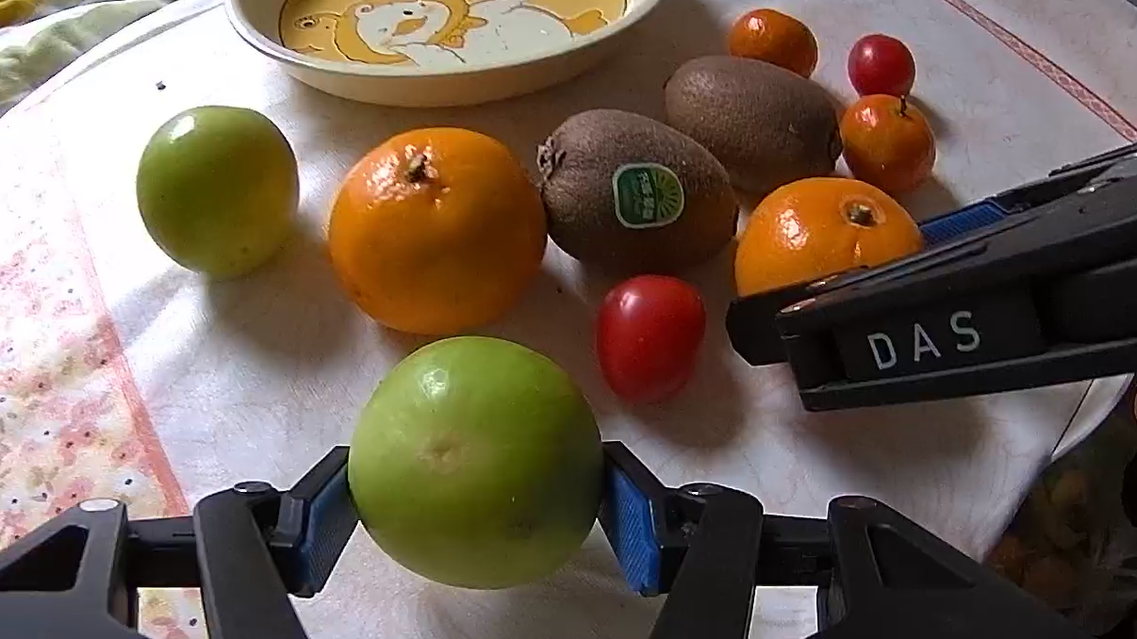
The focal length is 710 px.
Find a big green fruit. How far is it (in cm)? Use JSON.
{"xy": [477, 474], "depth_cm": 11.6}
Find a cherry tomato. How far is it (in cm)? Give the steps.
Location: (650, 330)
Endpoints: (650, 275), (650, 401)
Size in pixels = 401 − 275 = 126 px
Actual size ≈ 3.4 cm
Depth = focal length × actual size / size in pixels = 710 × 3.4 / 126 = 19.2 cm
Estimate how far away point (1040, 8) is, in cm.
28.4
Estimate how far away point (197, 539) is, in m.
0.089
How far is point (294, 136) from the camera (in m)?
0.267
